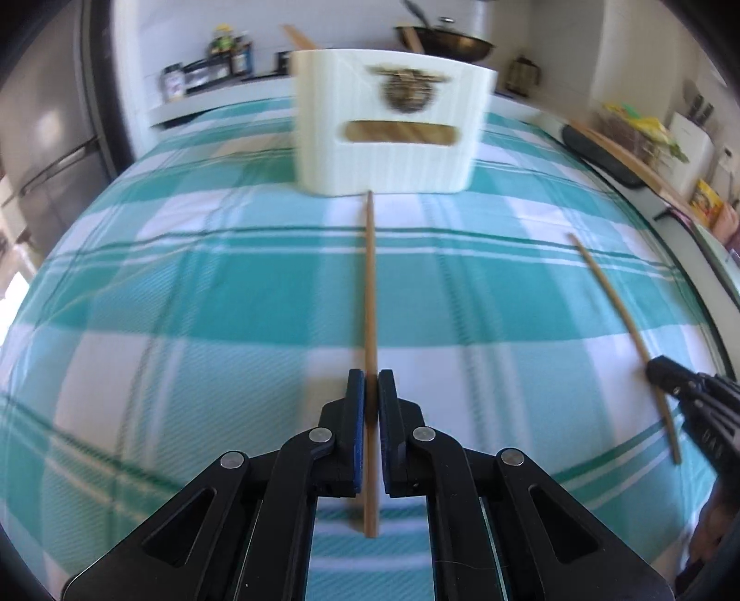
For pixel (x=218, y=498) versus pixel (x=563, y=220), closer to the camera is pixel (x=218, y=498).
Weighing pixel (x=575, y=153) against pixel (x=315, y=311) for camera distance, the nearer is pixel (x=315, y=311).
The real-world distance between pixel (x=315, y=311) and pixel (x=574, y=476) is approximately 6.5 in.
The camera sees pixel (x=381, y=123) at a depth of 7.2 in.
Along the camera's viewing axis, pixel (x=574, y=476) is 3.7 in out.
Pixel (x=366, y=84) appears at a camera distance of 6.1 in.
